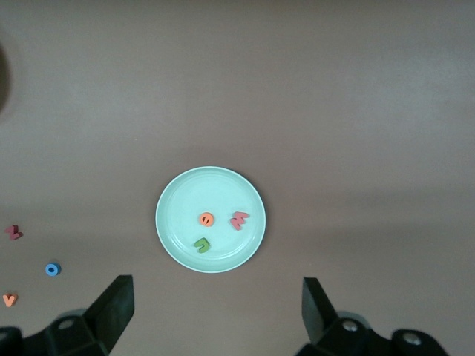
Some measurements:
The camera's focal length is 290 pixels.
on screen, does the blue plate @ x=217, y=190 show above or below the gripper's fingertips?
above

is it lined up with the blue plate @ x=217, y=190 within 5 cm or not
yes

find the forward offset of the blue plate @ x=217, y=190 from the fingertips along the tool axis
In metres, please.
0.362

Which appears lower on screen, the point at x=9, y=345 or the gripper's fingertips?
the point at x=9, y=345

